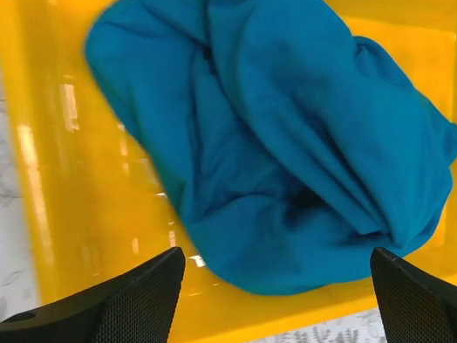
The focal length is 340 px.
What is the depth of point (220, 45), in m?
0.202
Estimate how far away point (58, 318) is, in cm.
7.0
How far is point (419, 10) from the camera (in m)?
0.279
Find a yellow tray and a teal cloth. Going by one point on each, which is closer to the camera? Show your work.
Yellow tray: at (101, 217), depth ~ 23.6 cm
Teal cloth: at (301, 156), depth ~ 21.2 cm
Compare the depths: 21.2 < 23.6
Closer: teal cloth
